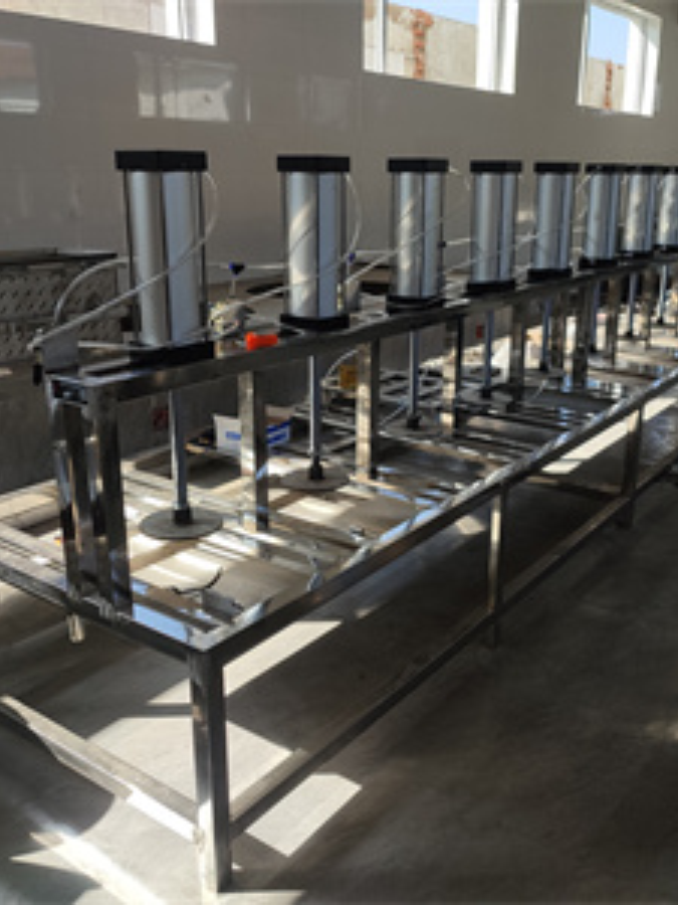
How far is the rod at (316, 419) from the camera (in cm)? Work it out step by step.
Opposite edges: (315, 357), (315, 481)
Real size ≈ 36.1 cm
Size in the image = 481 - 357 = 124 px
Focal length ≈ 870 px
Depth = focal length · real size / size in the image = 870 · 36.1 / 124 = 253.3 cm
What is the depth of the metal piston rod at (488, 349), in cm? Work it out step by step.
Opposite edges: (489, 311), (486, 396)
Real size ≈ 32.8 cm
Size in the image = √((489 - 486)² + (396 - 311)²) = 85 px
Depth = focal length · real size / size in the image = 870 · 32.8 / 85 = 335.7 cm
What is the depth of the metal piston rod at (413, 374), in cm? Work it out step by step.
Opposite edges: (414, 331), (414, 428)
Real size ≈ 32.7 cm
Size in the image = 428 - 331 = 97 px
Depth = focal length · real size / size in the image = 870 · 32.7 / 97 = 293.3 cm
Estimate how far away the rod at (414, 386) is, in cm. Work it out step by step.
Opposite edges: (415, 331), (414, 429)
Real size ≈ 33.0 cm
Size in the image = √((415 - 414)² + (429 - 331)²) = 98 px
Depth = focal length · real size / size in the image = 870 · 33.0 / 98 = 293.0 cm
